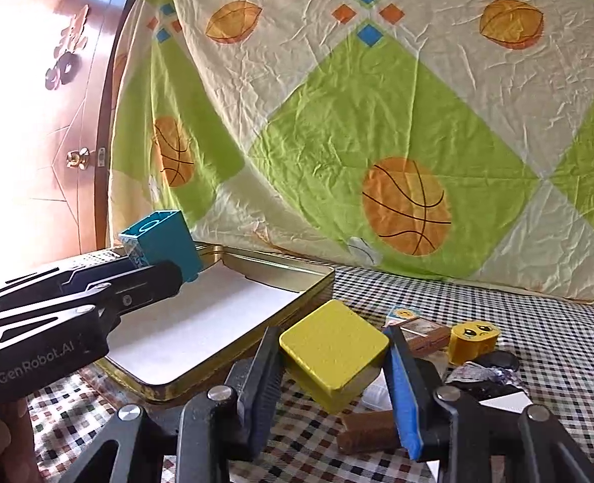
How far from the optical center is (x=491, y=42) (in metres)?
0.38

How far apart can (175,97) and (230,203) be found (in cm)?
29.2

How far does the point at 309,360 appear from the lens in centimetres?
9.6

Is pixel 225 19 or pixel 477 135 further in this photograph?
pixel 225 19

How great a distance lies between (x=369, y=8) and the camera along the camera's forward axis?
445 millimetres

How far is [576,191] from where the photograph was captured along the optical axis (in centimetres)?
35.9

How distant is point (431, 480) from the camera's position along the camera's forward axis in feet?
0.43

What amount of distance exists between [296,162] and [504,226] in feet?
1.24

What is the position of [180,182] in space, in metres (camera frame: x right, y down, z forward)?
(-0.262, -0.132, 0.653)

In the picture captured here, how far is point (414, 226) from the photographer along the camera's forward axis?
19.00 inches

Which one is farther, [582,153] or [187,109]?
[187,109]

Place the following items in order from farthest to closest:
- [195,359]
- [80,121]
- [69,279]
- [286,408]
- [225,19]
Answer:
[80,121]
[225,19]
[195,359]
[286,408]
[69,279]

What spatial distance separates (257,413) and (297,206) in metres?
0.52

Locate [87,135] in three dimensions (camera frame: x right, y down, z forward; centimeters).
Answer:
(-62.9, -31.5, 72.7)

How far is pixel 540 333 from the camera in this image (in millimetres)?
304

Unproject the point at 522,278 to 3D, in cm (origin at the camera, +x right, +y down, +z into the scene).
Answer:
(38.5, 6.1, 42.7)

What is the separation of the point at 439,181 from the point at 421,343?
32.2 centimetres

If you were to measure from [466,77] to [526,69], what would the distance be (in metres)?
0.12

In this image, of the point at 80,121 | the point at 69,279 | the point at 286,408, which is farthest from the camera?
the point at 80,121

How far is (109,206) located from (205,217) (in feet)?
1.03

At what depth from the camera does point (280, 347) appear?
0.341 feet

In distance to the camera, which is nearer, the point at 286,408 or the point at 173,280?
the point at 173,280

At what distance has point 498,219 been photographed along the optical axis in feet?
1.40
